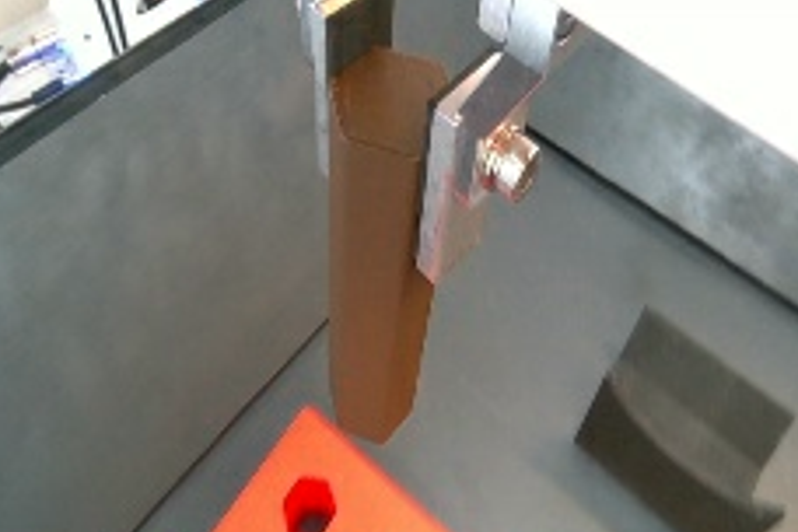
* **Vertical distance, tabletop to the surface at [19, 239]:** 137 millimetres
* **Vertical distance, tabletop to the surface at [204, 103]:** 137 millimetres
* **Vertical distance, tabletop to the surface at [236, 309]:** 49 millimetres
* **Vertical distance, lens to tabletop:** 398 millimetres
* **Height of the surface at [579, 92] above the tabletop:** 45 millimetres
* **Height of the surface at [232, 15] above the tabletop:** 162 millimetres
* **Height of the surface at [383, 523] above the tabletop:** 50 millimetres
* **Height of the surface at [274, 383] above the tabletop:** 0 millimetres
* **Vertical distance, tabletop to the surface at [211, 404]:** 21 millimetres
